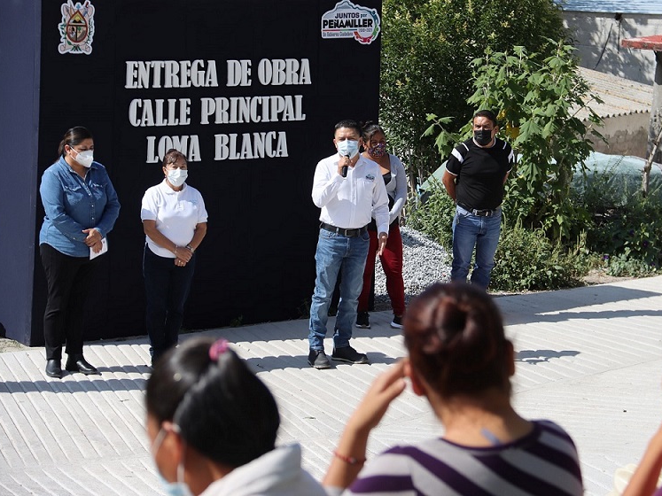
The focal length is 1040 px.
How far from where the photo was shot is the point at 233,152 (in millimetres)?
8975

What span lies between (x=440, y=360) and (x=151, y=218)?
5323 millimetres

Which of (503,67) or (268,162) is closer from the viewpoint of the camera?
(268,162)

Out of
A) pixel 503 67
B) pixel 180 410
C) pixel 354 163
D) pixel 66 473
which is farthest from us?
pixel 503 67

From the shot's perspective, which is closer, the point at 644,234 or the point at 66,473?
the point at 66,473

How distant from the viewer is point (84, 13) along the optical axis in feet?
26.5

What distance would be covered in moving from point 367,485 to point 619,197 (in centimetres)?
1140

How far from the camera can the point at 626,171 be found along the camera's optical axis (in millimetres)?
14339

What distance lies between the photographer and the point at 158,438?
2342mm

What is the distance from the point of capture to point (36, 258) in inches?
317

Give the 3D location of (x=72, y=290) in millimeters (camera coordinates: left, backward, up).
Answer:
(1880, -7568, -312)

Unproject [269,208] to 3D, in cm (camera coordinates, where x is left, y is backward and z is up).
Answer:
(54, -924, 35)

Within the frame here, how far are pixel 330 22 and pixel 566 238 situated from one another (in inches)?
175

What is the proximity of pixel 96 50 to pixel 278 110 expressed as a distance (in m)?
1.77

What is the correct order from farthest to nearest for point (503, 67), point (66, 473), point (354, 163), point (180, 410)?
point (503, 67)
point (354, 163)
point (66, 473)
point (180, 410)

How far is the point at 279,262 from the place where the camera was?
936 centimetres

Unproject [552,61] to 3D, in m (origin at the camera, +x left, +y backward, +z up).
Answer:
(-2.53, -11.82, 2.13)

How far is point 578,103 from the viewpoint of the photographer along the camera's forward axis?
11982 millimetres

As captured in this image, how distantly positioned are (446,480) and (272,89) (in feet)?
23.2

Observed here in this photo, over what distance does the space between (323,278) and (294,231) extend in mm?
1519

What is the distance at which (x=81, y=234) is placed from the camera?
290 inches

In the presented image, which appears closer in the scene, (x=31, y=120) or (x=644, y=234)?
(x=31, y=120)

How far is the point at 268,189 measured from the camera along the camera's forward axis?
9205 millimetres
